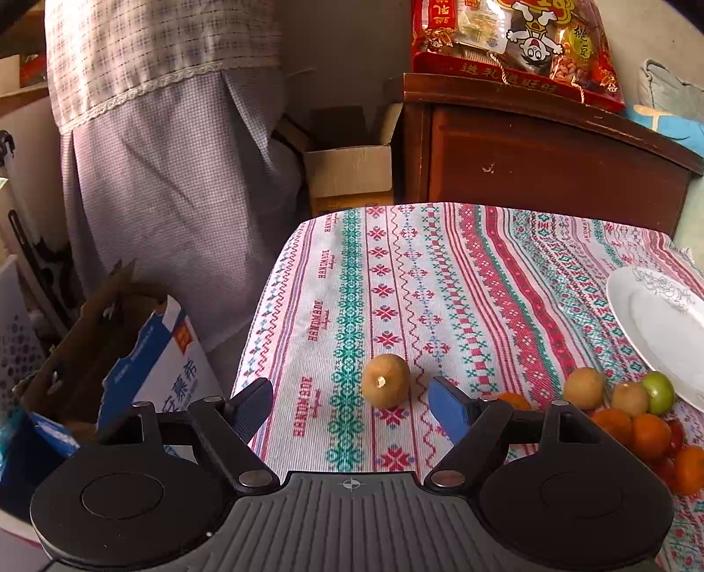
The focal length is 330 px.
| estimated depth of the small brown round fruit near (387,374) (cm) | 16.9 |
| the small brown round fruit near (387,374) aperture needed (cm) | 2.6 |
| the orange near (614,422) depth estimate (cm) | 12.8 |
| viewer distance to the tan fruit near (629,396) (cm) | 14.4 |
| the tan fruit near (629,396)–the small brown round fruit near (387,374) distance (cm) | 15.7 |
